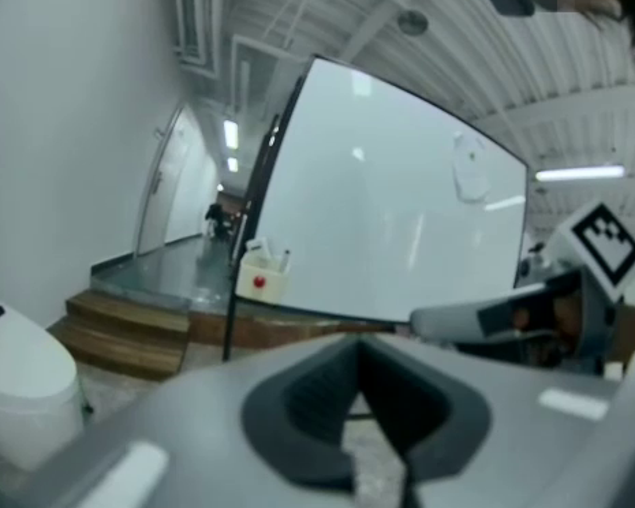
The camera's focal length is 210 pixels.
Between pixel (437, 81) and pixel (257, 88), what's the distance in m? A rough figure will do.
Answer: 2.2
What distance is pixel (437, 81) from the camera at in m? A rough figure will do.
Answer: 1.4
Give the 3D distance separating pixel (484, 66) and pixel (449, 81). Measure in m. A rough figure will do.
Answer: 0.4
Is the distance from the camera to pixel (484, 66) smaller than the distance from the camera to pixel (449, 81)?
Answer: yep
